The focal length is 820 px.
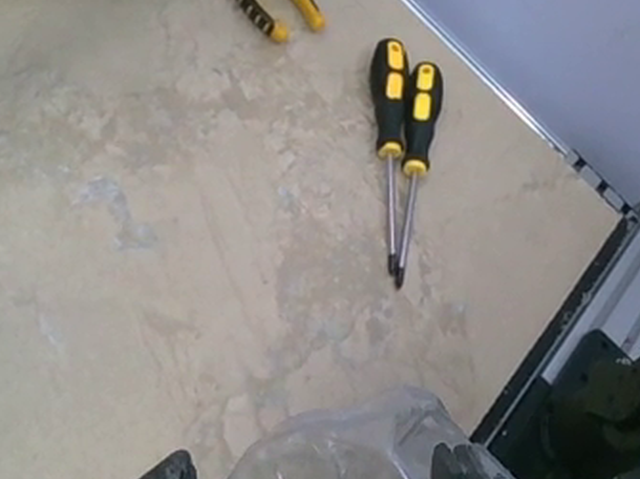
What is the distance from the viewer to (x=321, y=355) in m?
0.530

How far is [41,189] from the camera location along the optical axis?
0.512 metres

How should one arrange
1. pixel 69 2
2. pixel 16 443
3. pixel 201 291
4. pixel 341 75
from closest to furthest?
1. pixel 16 443
2. pixel 201 291
3. pixel 69 2
4. pixel 341 75

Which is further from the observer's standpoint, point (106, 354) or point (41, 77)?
point (41, 77)

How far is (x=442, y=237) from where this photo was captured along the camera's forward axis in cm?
62.2

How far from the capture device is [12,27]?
0.562 metres

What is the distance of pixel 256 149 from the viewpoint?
59.1 cm

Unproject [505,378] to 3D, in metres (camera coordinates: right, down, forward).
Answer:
(0.134, 0.101, 0.579)

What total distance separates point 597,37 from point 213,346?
436 mm

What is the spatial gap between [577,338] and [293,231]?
236 millimetres

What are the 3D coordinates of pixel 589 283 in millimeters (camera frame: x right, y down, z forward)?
(221, 36, 660)

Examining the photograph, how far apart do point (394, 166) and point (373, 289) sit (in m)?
0.110

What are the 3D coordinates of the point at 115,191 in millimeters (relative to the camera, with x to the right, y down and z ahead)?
(-127, -29, 531)

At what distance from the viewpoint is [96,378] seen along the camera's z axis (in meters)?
0.466

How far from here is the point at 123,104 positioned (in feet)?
1.859

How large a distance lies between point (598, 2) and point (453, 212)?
225 mm

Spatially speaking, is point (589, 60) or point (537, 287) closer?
point (537, 287)

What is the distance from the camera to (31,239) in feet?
1.618

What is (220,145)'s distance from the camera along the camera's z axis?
0.582m

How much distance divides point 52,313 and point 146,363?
59 mm

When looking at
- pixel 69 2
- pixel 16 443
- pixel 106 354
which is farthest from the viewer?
pixel 69 2

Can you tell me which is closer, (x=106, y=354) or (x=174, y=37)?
(x=106, y=354)

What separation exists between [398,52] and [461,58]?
10.3cm
